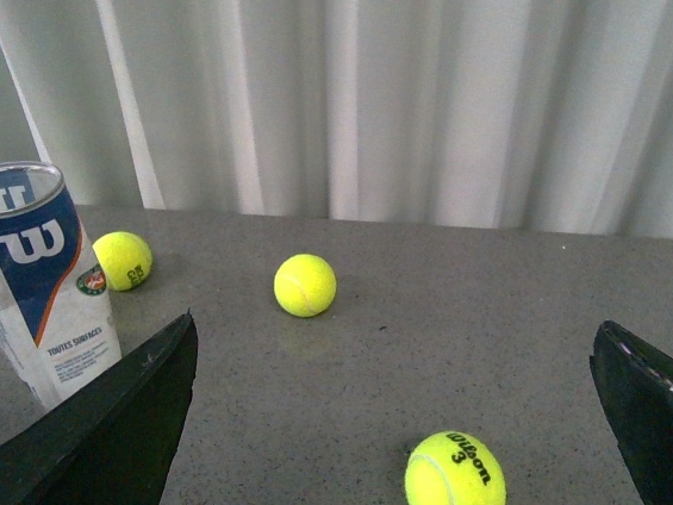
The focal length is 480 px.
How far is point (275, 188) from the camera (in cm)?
70.6
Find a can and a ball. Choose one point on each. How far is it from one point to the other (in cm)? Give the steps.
Can: at (36, 275), depth ≈ 31.2 cm
Ball: at (452, 469), depth ≈ 30.6 cm
Difference in the image plane ≈ 30.2 cm
Depth difference = 31.2 - 30.6 = 0.6 cm
Total distance = √(difference in the image plane² + depth difference²) = √(30.2² + 0.6²) = 30.2 cm
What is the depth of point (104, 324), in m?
0.365
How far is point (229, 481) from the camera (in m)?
0.360
